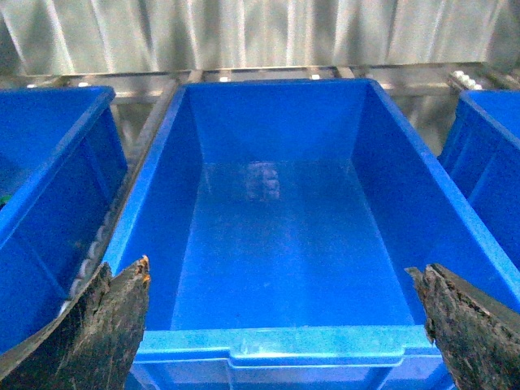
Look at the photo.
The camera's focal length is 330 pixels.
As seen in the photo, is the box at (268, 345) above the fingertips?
No.
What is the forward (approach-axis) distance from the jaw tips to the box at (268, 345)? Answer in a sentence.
That'd be 67 mm.
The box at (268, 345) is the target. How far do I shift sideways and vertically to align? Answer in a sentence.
I'd say 2 mm left and 130 mm down.
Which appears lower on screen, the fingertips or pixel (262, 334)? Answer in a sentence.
Pixel (262, 334) is lower in the camera image.
